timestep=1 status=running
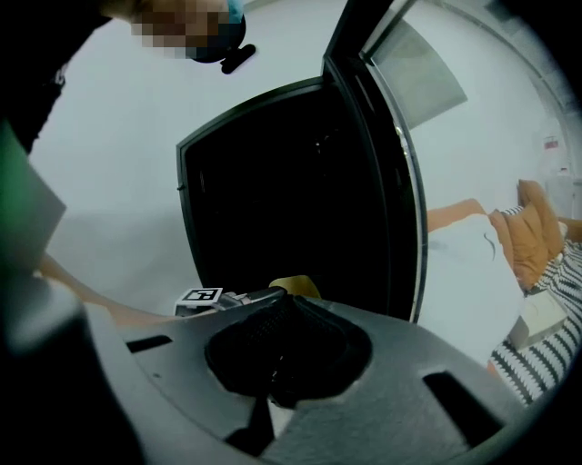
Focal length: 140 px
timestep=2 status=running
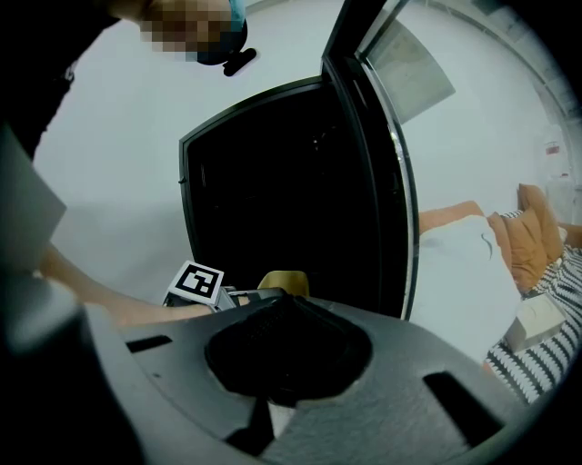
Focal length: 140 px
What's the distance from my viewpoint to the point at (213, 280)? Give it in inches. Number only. 7.2
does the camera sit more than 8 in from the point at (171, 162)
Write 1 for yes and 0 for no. 1
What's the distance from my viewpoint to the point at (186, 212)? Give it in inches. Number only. 10.3
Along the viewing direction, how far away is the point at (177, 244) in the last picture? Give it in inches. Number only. 18.9
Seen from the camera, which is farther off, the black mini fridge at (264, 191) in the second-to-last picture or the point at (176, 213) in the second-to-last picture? point at (176, 213) in the second-to-last picture
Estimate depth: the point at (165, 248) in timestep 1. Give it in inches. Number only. 17.7
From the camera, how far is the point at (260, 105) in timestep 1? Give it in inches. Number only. 7.6
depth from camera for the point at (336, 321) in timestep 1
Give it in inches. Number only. 2.6
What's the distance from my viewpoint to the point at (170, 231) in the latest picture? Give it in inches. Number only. 18.5
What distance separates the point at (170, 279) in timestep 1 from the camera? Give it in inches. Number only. 18.1
